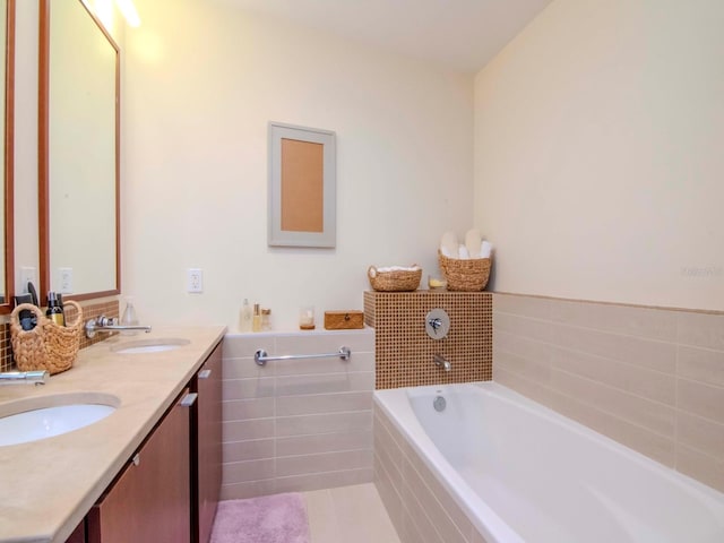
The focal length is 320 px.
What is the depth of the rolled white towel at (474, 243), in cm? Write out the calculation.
Edges: (474, 228), (472, 258)
Real span ≈ 19.5 cm
Span in the image = √((474 − 472)² + (258 − 228)²) = 30 px
Distance = focal length × real span ÷ span in the image = 320 × 19.5 ÷ 30 = 208.0 cm
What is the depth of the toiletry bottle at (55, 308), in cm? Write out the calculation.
Edges: (53, 291), (56, 324)
Real span ≈ 10.5 cm
Span in the image = √((56 − 53)² + (324 − 291)²) = 33 px
Distance = focal length × real span ÷ span in the image = 320 × 10.5 ÷ 33 = 101.8 cm
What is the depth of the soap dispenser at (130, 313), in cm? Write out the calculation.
Edges: (126, 296), (131, 335)
Real span ≈ 19.3 cm
Span in the image = √((131 − 126)² + (335 − 296)²) = 39 px
Distance = focal length × real span ÷ span in the image = 320 × 19.3 ÷ 39 = 158.4 cm
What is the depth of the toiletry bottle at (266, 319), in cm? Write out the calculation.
Edges: (266, 308), (266, 330)
Real span ≈ 12.8 cm
Span in the image = 330 − 308 = 22 px
Distance = focal length × real span ÷ span in the image = 320 × 12.8 ÷ 22 = 186.2 cm
